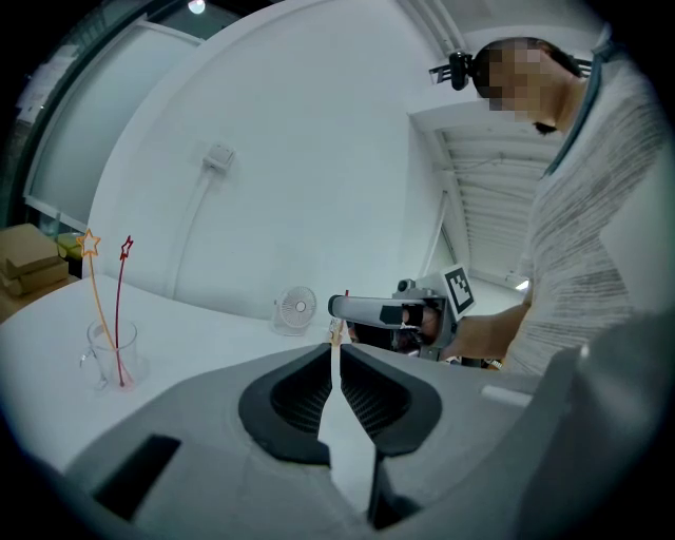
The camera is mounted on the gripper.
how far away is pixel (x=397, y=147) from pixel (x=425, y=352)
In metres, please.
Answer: 1.24 m
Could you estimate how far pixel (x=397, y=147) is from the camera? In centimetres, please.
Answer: 92 cm
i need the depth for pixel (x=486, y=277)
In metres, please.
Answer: 3.30 m
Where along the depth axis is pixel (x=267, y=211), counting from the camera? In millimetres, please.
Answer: 562 mm
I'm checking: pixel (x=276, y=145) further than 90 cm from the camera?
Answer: nope
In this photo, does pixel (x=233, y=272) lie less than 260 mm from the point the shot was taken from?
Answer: nope
